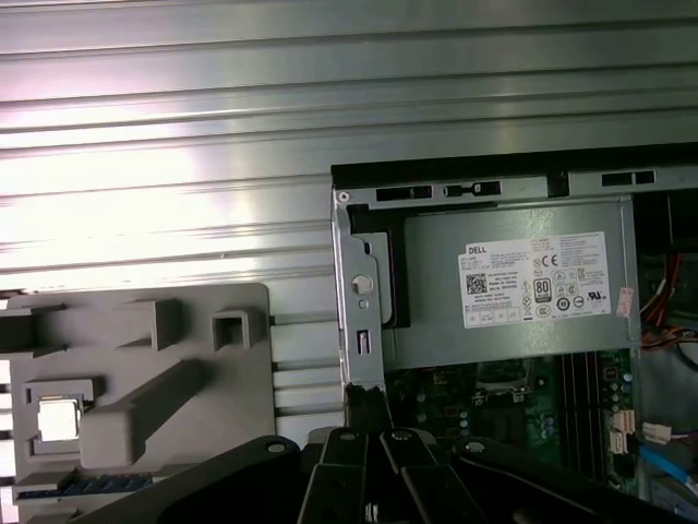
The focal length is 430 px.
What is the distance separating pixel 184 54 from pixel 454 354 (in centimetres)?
33.4

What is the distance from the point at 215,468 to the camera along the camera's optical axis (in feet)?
0.307

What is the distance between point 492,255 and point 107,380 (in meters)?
0.327

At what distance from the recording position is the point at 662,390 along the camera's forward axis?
1.269 feet

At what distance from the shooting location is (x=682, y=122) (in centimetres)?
37.8

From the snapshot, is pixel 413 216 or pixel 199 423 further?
pixel 199 423

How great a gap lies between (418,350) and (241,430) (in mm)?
218

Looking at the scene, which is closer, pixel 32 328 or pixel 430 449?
pixel 430 449

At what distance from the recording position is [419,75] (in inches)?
14.65

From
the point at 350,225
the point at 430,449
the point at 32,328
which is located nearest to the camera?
the point at 430,449

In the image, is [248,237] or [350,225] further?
[248,237]

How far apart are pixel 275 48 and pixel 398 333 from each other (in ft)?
0.929

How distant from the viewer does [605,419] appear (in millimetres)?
366

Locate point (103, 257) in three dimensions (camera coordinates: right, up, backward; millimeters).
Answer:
(-209, 11, -368)

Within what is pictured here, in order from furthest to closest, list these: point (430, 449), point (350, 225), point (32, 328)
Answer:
point (32, 328), point (350, 225), point (430, 449)

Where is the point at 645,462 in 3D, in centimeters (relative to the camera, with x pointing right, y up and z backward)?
(26.0, -16.7, -37.2)

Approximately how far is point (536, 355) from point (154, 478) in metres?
0.305

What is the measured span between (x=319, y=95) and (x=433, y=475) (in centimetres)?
34.3

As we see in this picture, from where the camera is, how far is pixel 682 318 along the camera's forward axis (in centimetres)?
32.4

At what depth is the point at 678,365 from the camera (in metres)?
0.387

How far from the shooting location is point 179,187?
0.369m

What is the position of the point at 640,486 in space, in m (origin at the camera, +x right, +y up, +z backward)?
(0.257, -0.189, -0.373)

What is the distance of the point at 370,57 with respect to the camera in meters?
0.371
